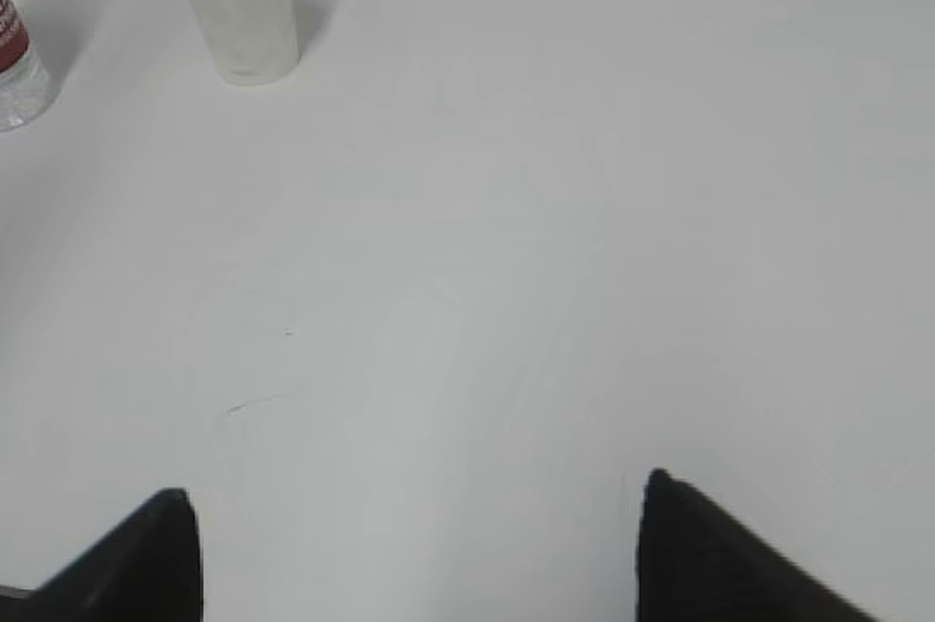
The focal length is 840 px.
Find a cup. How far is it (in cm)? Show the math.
Location: (243, 31)
Edges: (202, 34), (298, 34)
Apparent size = 298 - 202 = 96 px
Physical size ≈ 5.7 cm
Depth = focal length × physical size / apparent size = 840 × 5.7 / 96 = 49.9 cm
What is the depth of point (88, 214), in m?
0.463
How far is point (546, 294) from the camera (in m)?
0.417
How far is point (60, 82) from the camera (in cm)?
52.7
